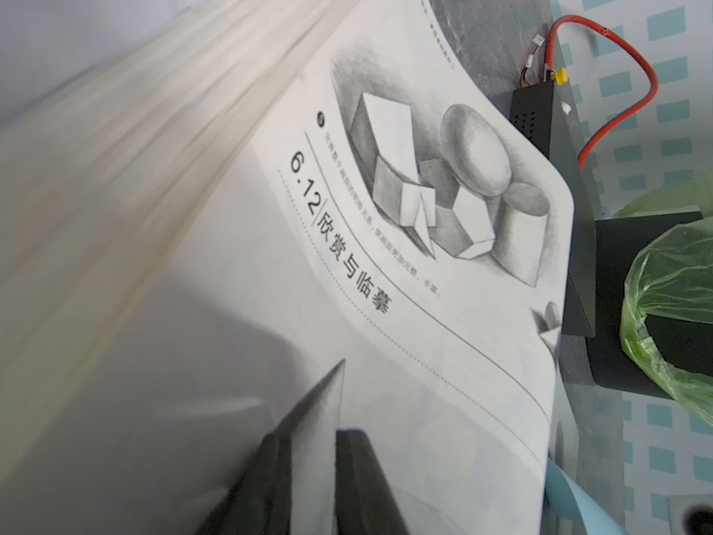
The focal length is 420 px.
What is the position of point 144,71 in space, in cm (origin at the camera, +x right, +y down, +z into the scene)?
(-4.0, -3.4, 7.2)

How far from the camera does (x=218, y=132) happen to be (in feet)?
0.273

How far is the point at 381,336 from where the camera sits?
0.128 metres

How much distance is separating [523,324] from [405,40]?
0.113 meters

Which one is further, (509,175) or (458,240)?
(509,175)

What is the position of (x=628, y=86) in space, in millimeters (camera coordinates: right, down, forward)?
(319, -204, 530)

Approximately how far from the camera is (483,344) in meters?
0.164

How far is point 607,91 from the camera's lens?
0.541m

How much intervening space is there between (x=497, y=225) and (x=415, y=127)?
54 millimetres

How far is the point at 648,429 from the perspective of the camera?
75.5cm

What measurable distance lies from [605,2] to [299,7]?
0.484m

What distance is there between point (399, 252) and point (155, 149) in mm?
84

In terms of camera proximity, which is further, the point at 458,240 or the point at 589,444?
the point at 589,444

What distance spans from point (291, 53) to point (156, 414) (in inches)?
3.25

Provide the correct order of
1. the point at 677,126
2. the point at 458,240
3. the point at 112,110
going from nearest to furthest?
1. the point at 112,110
2. the point at 458,240
3. the point at 677,126

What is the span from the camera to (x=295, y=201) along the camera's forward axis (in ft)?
0.333

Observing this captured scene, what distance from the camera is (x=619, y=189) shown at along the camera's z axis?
2.210 feet

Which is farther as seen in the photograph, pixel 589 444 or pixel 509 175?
pixel 589 444

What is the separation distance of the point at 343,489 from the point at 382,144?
91 mm

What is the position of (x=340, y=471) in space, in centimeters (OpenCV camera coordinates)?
(-0.4, 3.7, 8.8)

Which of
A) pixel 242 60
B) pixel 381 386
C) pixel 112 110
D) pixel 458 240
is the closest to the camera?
pixel 112 110

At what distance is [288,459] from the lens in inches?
3.59

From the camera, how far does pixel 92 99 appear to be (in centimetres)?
6.5
